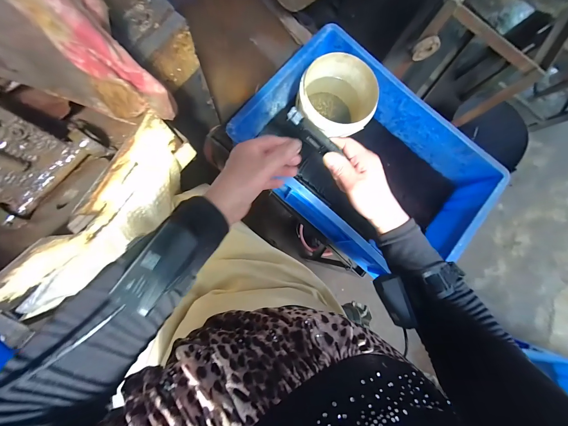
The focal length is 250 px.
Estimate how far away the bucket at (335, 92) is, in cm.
55.6
